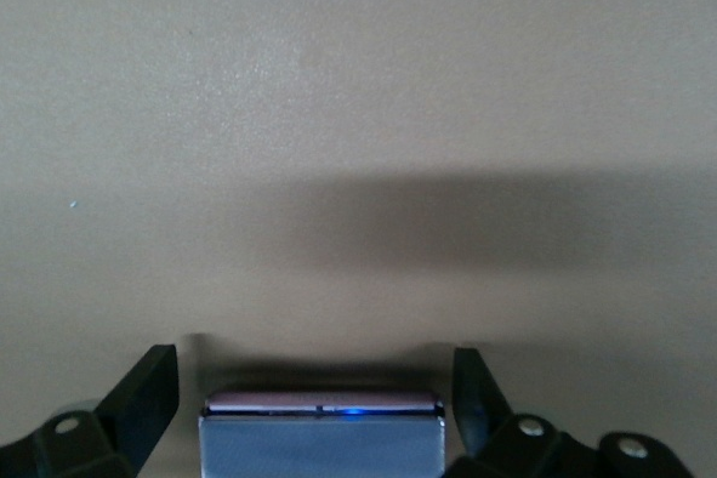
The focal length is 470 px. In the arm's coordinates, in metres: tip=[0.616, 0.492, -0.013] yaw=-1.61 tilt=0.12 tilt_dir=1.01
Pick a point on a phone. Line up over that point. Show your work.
Phone: at (319, 430)
Spot straight below the gripper: (320, 359)
Error right in the picture: about 0.003 m
Error up in the picture: about -0.010 m
Picture right, in the arm's axes = (cos(yaw), sin(yaw)) = (cos(-1.61), sin(-1.61)) = (-0.039, -0.999)
Picture up, in the arm's axes = (-sin(yaw), cos(yaw)) = (0.999, -0.039)
Move = error right * picture right + error up * picture up = 0.003 * (-0.039, -0.999) + (-0.010) * (0.999, -0.039) = (-0.010, -0.003) m
Goal = tip + move = (0.616, 0.492) + (-0.010, -0.003) = (0.606, 0.489) m
Distance to move = sqrt((-0.010)^2 + (-0.003)^2) = 0.010 m
Lined up to begin with (within 0.02 m)? 0.010 < 0.02, so yes
